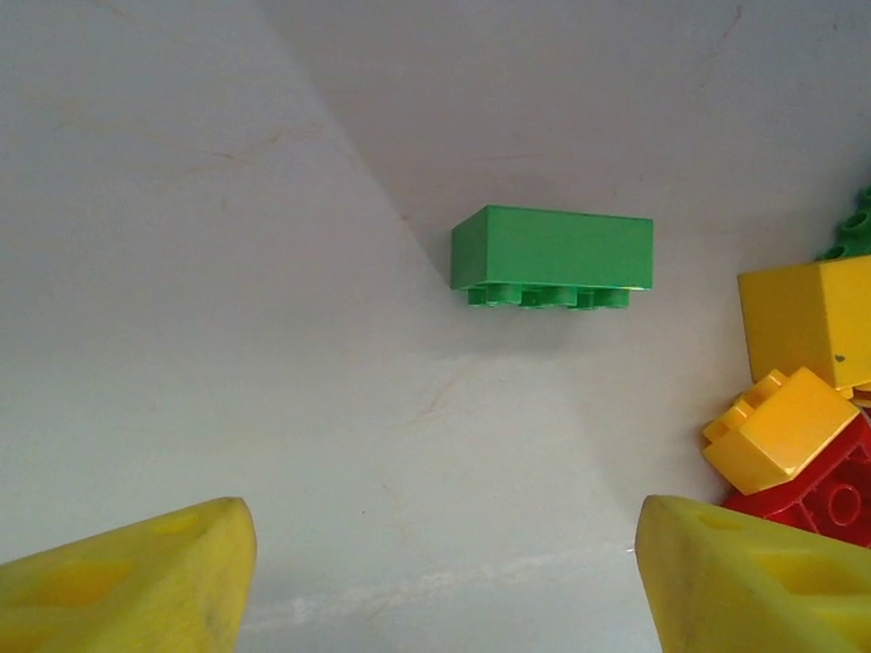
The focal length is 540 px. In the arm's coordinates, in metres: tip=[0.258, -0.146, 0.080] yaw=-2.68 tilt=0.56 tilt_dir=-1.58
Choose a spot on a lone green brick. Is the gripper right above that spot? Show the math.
Lone green brick: at (551, 252)
Spot straight below the gripper: (383, 455)
Error right in the image ≈ 0.038 m
Error up in the image ≈ 0.055 m
Image right, in the arm's axes = (cos(yaw), sin(yaw)) = (cos(-2.68), sin(-2.68)) = (-0.895, -0.445)
Image up, in the arm's axes = (-sin(yaw), cos(yaw)) = (0.445, -0.895)
Move = error right · image right + error up · image up = 0.038 · (-0.895, -0.445) + 0.055 · (0.445, -0.895) = (-0.010, -0.066) m
New position = tip + move = (0.258, -0.146) + (-0.010, -0.066) = (0.248, -0.212) m
Distance to move = √((-0.010)² + (-0.066)²) = 0.067 m
Lined up (within 0.02 m)? 0.067 ≥ 0.02, so no
